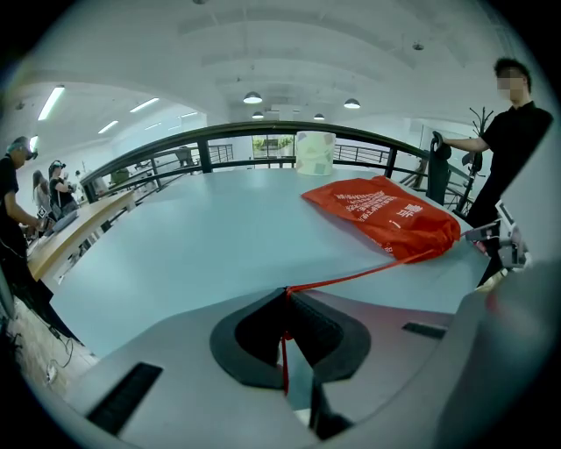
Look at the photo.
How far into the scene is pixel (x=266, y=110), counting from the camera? The depth is 471.2cm.
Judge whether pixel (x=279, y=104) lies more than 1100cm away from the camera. No
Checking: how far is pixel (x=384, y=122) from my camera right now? Around 315.4cm.
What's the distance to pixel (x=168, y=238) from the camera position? 19.5cm.
